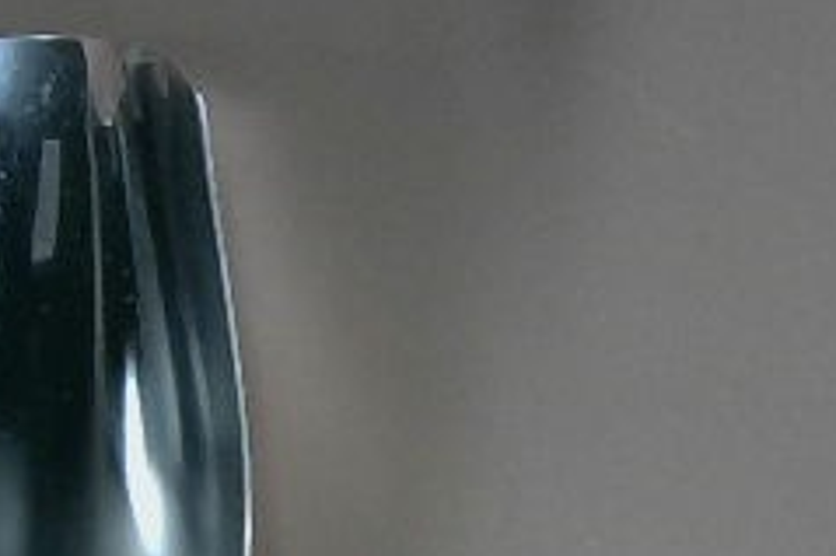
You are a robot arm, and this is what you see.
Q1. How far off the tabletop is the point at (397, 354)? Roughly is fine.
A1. Approximately 0.00m.

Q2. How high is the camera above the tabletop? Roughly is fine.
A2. Approximately 0.31m.

